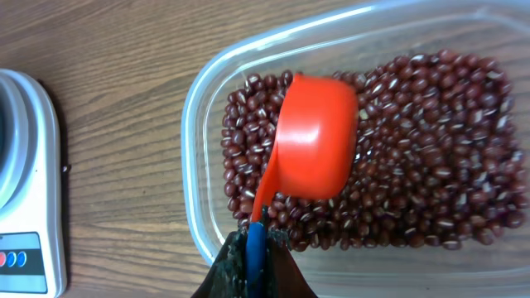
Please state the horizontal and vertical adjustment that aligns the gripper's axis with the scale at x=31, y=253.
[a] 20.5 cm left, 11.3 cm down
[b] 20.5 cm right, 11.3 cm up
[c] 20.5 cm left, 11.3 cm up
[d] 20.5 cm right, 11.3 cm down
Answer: a
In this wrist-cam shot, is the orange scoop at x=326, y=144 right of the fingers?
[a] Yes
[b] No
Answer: a
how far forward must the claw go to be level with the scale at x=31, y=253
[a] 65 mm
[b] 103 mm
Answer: b
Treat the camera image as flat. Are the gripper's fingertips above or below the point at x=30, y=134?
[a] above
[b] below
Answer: b
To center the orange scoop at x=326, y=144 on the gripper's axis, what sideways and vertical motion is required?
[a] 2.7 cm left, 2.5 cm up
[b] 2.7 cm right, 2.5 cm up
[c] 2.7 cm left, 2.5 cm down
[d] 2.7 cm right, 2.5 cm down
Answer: b
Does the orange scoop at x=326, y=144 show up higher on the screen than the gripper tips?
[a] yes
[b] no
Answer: a
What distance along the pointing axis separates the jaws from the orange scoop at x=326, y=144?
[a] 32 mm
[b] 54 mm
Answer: a
